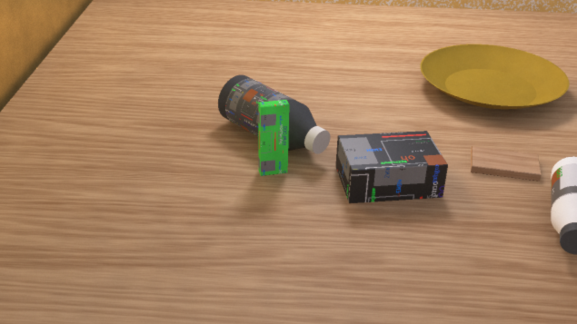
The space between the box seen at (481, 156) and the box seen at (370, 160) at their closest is 4.9 centimetres.
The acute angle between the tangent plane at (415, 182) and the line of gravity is 0°.
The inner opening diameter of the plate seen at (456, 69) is 20.1 centimetres.
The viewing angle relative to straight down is 58°.
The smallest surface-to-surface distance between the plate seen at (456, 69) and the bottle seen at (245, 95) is 20.1 centimetres.
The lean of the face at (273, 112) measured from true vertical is 0°.
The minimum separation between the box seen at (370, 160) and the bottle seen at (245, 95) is 1.7 centimetres.
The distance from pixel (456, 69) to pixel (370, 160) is 36.6 centimetres.
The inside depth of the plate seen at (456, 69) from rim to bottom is 2.4 centimetres.
